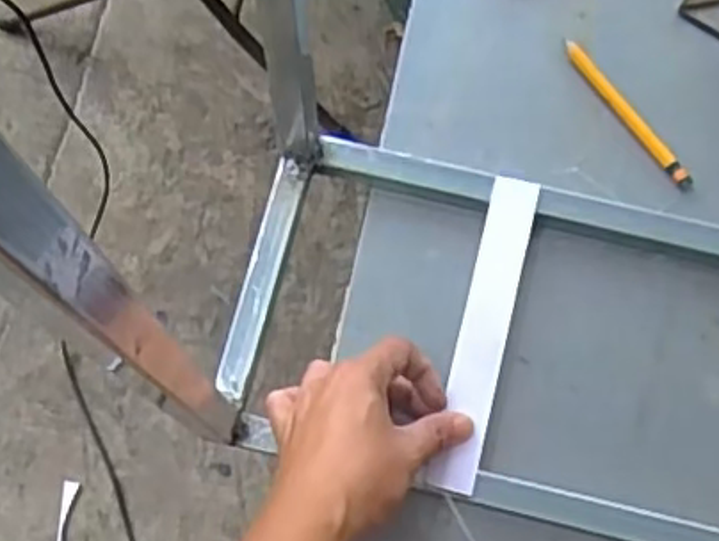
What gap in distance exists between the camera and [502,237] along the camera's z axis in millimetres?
627

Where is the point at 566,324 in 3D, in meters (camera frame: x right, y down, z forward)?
(0.132, 0.034, 0.635)

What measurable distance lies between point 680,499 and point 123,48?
1.164m

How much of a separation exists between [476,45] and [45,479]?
3.122 ft

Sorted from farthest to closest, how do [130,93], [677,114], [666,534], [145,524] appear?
[130,93] > [145,524] > [677,114] > [666,534]

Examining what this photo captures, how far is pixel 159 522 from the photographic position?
1.355 metres

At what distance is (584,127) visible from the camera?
2.194 feet

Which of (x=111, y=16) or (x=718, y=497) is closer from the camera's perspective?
(x=718, y=497)

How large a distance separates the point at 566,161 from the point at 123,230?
35.81 inches

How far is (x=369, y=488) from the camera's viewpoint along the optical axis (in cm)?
50.6

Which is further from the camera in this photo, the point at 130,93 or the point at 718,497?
the point at 130,93

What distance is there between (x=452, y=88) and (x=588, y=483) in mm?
271

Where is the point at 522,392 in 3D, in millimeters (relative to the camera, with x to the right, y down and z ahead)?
(102, 77, 628)

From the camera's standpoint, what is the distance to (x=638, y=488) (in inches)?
24.40

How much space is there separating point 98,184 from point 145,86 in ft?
0.569

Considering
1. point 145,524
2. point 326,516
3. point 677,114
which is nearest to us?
point 326,516

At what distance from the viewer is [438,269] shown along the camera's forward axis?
0.642 m

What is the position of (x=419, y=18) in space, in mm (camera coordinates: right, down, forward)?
(41, -172, 677)

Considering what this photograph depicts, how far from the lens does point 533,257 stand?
64.3 cm

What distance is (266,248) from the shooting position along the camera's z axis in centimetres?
61.8

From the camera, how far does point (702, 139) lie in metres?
0.664

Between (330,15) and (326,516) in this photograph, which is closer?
(326,516)
